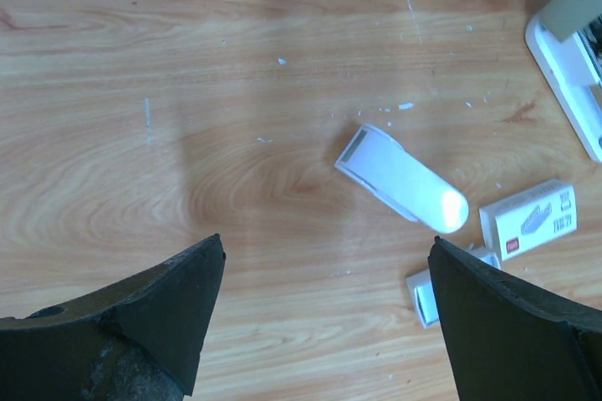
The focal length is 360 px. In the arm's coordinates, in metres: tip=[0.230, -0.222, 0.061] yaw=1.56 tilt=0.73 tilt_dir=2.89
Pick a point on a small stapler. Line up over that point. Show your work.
Small stapler: at (574, 37)
Going straight down, the gripper lands at: (305, 217)
Gap right in the picture ≈ 0.131 m
Gap up in the picture ≈ 0.095 m
Picture right, in the arm's axes = (cos(yaw), sin(yaw)) = (cos(1.56), sin(1.56)) = (0.011, 1.000)
Picture up, in the arm's axes = (-sin(yaw), cos(yaw)) = (-1.000, 0.011)
Move = gap right × picture right + gap up × picture up = 0.131 × (0.011, 1.000) + 0.095 × (-1.000, 0.011) = (-0.094, 0.132) m
Goal = tip + move = (0.230, -0.222) + (-0.094, 0.132) = (0.136, -0.090) m
Length of the move = √((-0.094)² + 0.132²) = 0.162 m
Lined up to begin with (within 0.02 m)? 0.162 ≥ 0.02, so no
